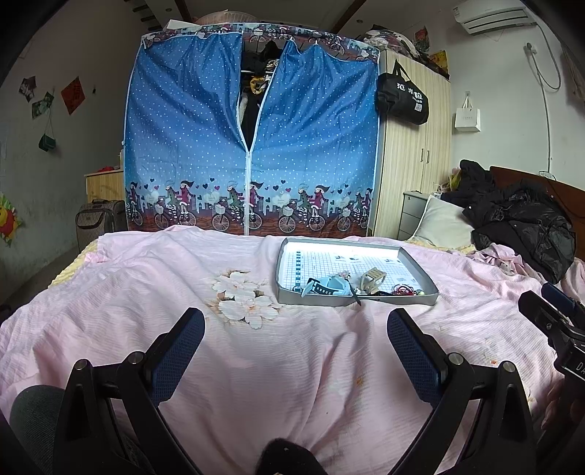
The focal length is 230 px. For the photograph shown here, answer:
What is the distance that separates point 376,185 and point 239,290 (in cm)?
123.2

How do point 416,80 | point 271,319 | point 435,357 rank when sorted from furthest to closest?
point 416,80, point 271,319, point 435,357

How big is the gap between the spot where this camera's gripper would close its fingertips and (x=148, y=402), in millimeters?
97

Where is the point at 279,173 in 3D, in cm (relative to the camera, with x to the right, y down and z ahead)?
(-7.5, -38.1, 113.4)

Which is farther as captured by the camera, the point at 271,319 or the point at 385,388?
the point at 271,319

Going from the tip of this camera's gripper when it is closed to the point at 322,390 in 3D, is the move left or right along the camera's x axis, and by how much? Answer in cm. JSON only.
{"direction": "right", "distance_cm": 3.0}

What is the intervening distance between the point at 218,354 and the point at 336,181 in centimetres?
113.5

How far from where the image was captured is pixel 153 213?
42.47 inches

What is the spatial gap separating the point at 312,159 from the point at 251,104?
18.21 inches

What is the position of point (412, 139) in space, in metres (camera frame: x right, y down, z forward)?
(0.819, -0.741, 1.264)

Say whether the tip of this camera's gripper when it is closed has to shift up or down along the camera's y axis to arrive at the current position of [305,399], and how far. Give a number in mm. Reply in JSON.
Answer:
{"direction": "down", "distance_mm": 121}

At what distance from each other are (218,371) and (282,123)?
1189 millimetres

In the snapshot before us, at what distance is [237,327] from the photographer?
313 millimetres

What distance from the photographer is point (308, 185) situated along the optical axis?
118.1 centimetres

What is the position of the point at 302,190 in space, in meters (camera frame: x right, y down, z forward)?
(0.047, -0.301, 1.185)

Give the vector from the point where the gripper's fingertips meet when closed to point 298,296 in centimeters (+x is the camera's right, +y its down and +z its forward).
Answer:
(0.8, 5.6, 26.6)

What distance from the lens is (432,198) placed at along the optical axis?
1049 mm

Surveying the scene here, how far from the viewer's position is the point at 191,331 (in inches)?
3.55

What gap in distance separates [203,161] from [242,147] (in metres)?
0.220

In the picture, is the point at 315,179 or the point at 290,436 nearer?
the point at 290,436

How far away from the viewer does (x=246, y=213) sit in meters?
1.179

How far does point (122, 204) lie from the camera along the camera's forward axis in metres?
1.082

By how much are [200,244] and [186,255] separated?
0.097m

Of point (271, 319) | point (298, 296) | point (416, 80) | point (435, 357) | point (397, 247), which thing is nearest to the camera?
point (435, 357)

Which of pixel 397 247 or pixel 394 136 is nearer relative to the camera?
pixel 397 247

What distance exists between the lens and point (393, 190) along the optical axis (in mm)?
1379

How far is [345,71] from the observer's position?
0.995 m
